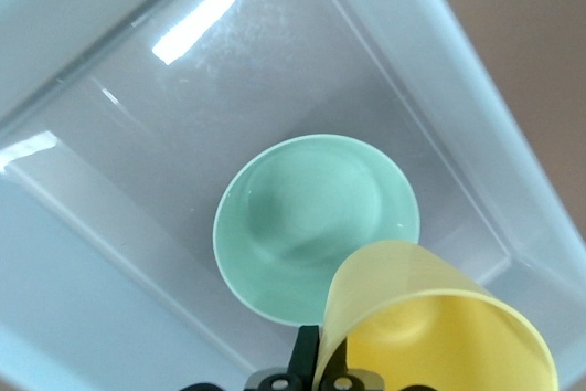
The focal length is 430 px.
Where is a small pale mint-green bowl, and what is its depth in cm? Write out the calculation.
Location: (317, 198)
Edge pixels: (230, 289), (386, 156)
Size in pixels = sqrt((386 - 230)**2 + (289 - 156)**2) = 205 px
Real size ~ 12.7 cm
Distance = focal length * real size / size in pixels = 430 * 12.7 / 205 = 26.6 cm
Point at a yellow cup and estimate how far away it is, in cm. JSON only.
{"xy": [419, 325], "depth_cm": 22.0}
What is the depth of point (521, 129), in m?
0.301
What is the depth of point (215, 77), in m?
0.252
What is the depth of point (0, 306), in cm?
21.0
